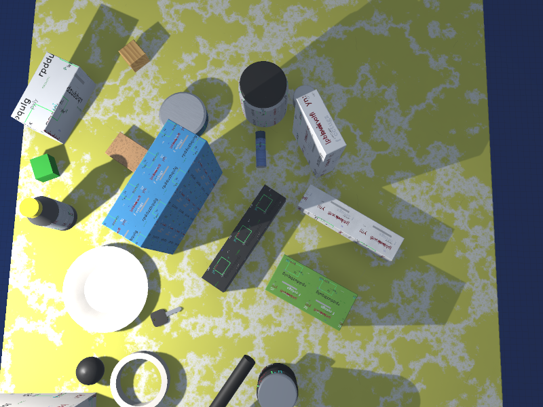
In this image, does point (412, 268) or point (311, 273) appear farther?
point (412, 268)

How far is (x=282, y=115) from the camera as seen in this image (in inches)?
34.94

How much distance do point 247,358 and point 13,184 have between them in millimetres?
1446

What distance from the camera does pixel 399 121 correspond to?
0.909m

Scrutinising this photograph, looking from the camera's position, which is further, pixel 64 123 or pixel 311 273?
pixel 64 123

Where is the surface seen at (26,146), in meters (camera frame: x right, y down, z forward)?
(-0.450, -0.104, 0.907)

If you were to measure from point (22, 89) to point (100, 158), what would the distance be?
1.242m

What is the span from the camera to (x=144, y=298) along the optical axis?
0.848m

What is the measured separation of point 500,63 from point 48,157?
5.585ft

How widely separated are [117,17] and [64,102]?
21.6 cm

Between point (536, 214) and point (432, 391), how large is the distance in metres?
1.234

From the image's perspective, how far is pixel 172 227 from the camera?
77.0cm

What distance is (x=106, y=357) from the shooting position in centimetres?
85.0

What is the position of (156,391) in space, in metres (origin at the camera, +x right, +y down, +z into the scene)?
(-0.196, 0.321, 0.841)

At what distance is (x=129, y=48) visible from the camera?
0.897 m

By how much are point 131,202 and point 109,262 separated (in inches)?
9.37

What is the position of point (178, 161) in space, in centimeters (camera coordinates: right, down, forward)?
(-12.9, -5.8, 68.3)

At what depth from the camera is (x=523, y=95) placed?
6.181 feet

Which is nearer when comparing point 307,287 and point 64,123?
point 307,287

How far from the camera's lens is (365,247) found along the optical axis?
856 mm

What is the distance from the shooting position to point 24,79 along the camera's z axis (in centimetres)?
190.8
